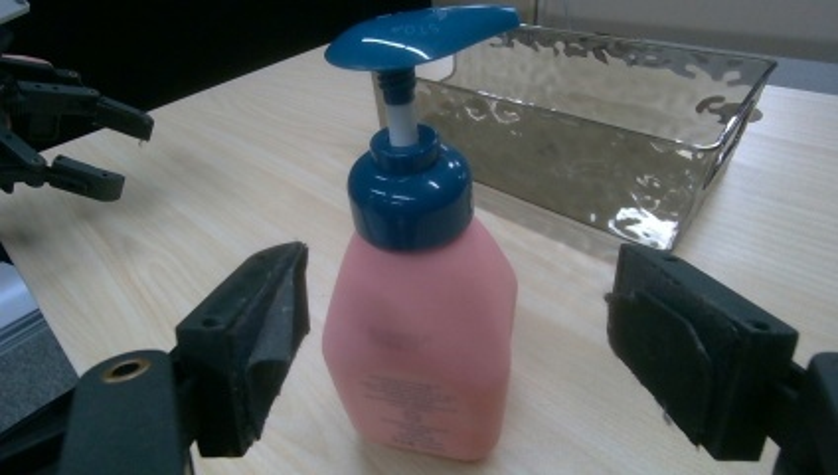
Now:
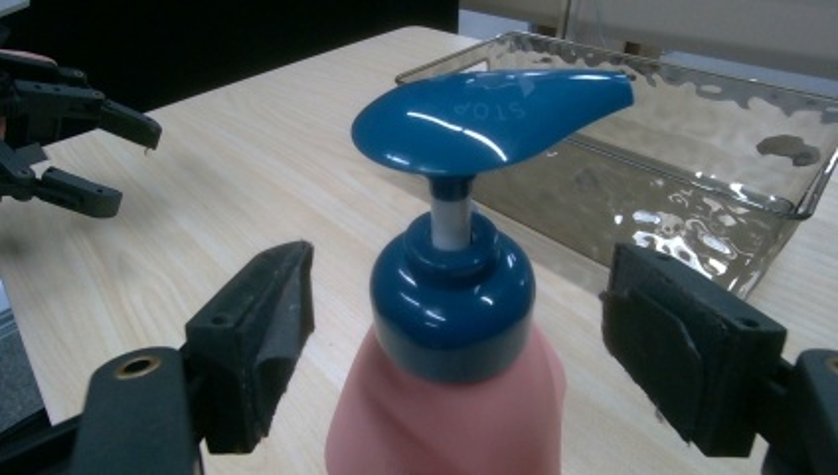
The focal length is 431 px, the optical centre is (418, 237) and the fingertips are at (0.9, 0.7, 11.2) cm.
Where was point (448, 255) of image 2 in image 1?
[402, 149]
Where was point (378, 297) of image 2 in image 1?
[354, 192]
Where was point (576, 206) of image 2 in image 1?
[534, 166]
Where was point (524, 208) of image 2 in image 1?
[492, 174]
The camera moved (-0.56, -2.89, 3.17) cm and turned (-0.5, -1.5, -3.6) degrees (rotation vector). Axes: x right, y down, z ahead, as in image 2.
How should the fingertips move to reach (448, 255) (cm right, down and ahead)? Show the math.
In image 1: (402, 149)
Lens distortion: small
With the camera's turn undone = (402, 149) rotated by (0.5, 1.5, 3.6) degrees = (419, 145)
Parallax in y = 145 − 255 = -110 px
Pixels from centre = 145 − 237 = -92 px
Depth = (focal length × move down − pixels from centre × move ahead) ÷ parallax = (431 × (-2.89) − (-92) × 3.17) ÷ (-110) = (-1245.59 − (-291.64)) ÷ (-110) = -953.95 ÷ (-110) = 8.7 cm
Right of the camera = (x − centre x) × depth ÷ focal length = (448 − 418) × 8.7 ÷ 431 = 0.6 cm
Down from the camera = (y − centre y) × depth ÷ focal length = (255 − 237) × 8.7 ÷ 431 = 0.4 cm
From the fingertips = (right, down, depth) − fingertips = (0.6, 0.4, 8.7) − (0.9, 0.7, 11.2) = (-0.3, -0.3, -2.5) cm
Between the fingers? maybe
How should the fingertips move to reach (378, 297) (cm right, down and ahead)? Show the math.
In image 1: (354, 192)
Lens distortion: small
With the camera's turn undone = (354, 192) rotated by (0.5, 1.5, 3.6) degrees = (368, 185)
Parallax in y = 185 − 297 = -112 px
Pixels from centre = 185 − 237 = -52 px
Depth = (focal length × move down − pixels from centre × move ahead) ÷ parallax = (431 × (-2.89) − (-52) × 3.17) ÷ (-112) = (-1245.59 − (-164.84)) ÷ (-112) = -1080.75 ÷ (-112) = 9.6 cm
Right of the camera = (x − centre x) × depth ÷ focal length = (378 − 418) × 9.6 ÷ 431 = -0.9 cm
Down from the camera = (y − centre y) × depth ÷ focal length = (297 − 237) × 9.6 ÷ 431 = 1.3 cm
From the fingertips = (right, down, depth) − fingertips = (-0.9, 1.3, 9.6) − (0.9, 0.7, 11.2) = (-1.8, 0.6, -1.6) cm
Between the fingers? yes
